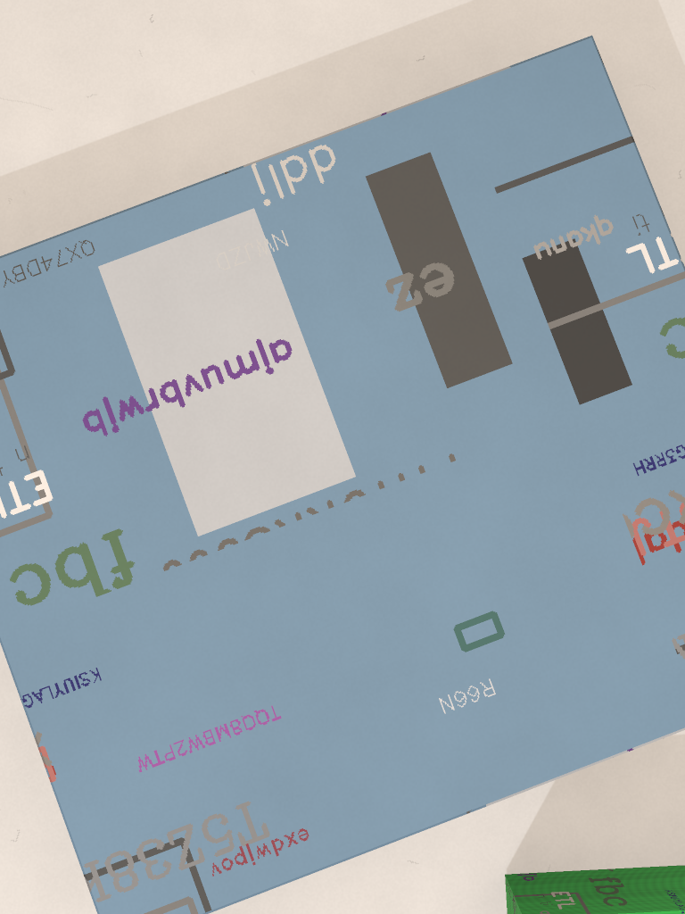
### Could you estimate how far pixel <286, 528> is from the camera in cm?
It's roughly 22.8 cm from the lens.

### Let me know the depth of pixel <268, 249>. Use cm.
23.1 cm or so.

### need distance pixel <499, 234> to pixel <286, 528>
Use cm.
It's about 9.1 cm.

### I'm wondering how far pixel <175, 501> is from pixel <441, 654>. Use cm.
Estimated: 7.6 cm.

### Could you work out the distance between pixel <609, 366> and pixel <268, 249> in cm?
roughly 9.1 cm

